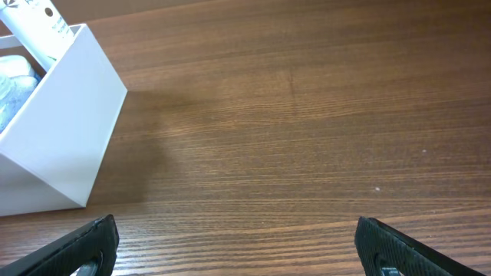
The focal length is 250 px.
**For a straight-on approach to the bottle at (31,18), what lateral and vertical repositioning does the gripper need first? Answer in centimetres. Count left and down as positive.**
20.0, -7.7

**Need to know: does aligning with the box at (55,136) require a leftward move of the jaws?**
yes

**From the tips of the fingers, how far forward along the approach axis is the bottle at (31,18)? Answer in centimetres.**
18.4

**Measured only along the gripper's pointing direction, how far away from the fingertips is the box? Answer in centimetres.**
13.2

